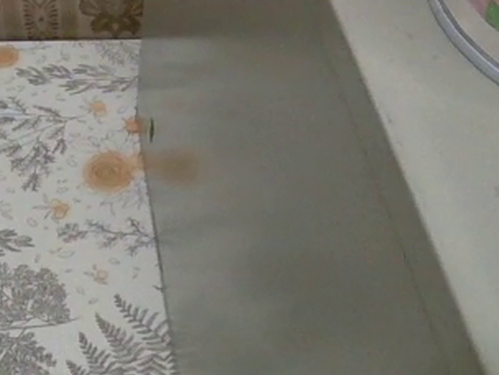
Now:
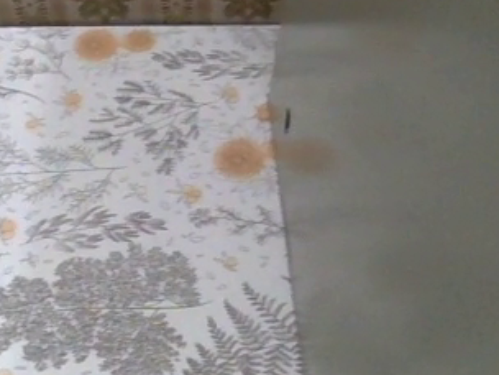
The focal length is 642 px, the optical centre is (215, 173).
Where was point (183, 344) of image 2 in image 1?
[53, 363]
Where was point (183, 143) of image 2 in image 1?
[49, 158]
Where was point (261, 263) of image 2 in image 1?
[133, 275]
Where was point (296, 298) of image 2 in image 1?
[168, 307]
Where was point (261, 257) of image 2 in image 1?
[133, 268]
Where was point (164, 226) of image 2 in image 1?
[31, 242]
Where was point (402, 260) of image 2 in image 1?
[244, 246]
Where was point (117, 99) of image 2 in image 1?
out of view
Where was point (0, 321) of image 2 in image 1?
out of view
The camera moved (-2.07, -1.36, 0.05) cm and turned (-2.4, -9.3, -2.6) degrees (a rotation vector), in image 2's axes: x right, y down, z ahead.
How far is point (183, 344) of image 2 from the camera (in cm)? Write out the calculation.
In image 1: (53, 363)
Lens distortion: small
Corrected for the turn = (53, 363) rotated by (2.4, 9.3, 2.6) degrees = (154, 324)
Shift in x = 154 - 183 = -29 px
Pixels from centre = 154 - 215 = -61 px
Depth = (focal length × move right - pixels from centre × move ahead) / shift = (642 × (-2.07) - (-61) × 0.05) / (-29) = (-1328.94 - (-3.05)) / (-29) = -1325.89 / (-29) = 45.7 cm
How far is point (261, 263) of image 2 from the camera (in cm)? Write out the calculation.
In image 1: (133, 275)
Lens distortion: small
Corrected for the turn = (133, 275) rotated by (2.4, 9.3, 2.6) degrees = (234, 245)
Shift in x = 234 - 261 = -27 px
Pixels from centre = 234 - 215 = 19 px
Depth = (focal length × move right - pixels from centre × move ahead) / shift = (642 × (-2.07) - 19 × 0.05) / (-27) = (-1328.94 - 0.95) / (-27) = -1329.89 / (-27) = 49.3 cm
